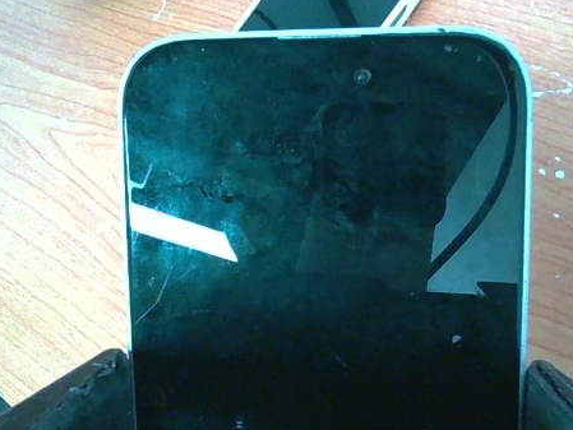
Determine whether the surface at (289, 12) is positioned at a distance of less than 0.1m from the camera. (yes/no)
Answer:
no
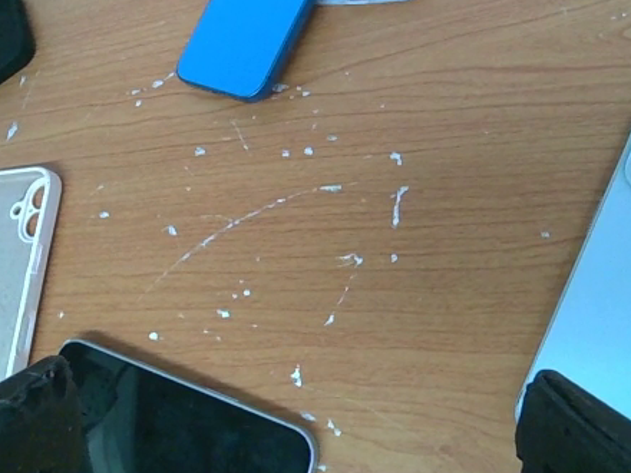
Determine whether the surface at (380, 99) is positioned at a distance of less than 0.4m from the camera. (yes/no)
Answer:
yes
